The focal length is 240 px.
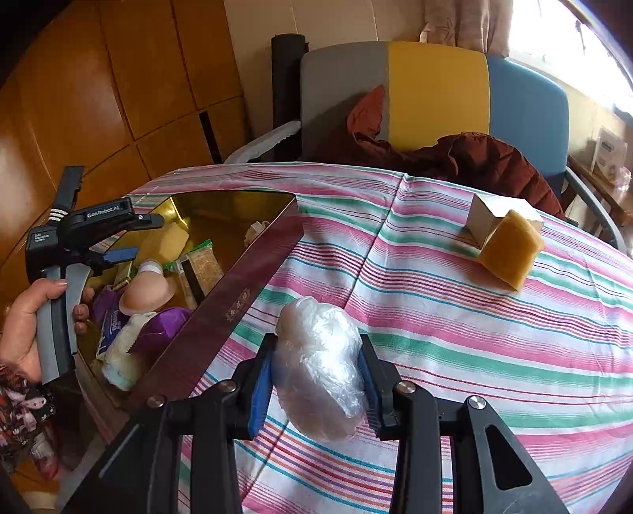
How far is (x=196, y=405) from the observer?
0.065m

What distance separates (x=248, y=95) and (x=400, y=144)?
38.07 inches

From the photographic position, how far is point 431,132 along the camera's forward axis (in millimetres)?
685

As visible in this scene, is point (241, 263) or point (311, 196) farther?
point (311, 196)

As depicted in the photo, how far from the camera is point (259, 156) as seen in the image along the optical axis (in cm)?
77.0

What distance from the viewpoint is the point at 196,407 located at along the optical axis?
0.064 metres

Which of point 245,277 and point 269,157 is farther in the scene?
point 269,157

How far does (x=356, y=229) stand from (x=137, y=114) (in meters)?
1.021

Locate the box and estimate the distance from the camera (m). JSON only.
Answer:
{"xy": [234, 312], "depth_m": 0.203}

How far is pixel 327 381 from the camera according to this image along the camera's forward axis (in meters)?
0.082

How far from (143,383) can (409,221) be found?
1.058 feet

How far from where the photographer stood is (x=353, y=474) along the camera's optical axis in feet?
0.382

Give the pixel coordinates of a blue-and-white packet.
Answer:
(108,331)

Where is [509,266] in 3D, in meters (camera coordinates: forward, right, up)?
(0.181, 0.189, 0.009)

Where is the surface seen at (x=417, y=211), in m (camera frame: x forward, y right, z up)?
(0.300, 0.138, 0.088)

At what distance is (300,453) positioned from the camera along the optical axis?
0.133 meters

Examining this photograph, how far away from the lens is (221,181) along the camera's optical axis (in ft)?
1.548

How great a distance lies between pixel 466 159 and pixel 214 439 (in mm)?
621

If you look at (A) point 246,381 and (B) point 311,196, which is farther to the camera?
(B) point 311,196
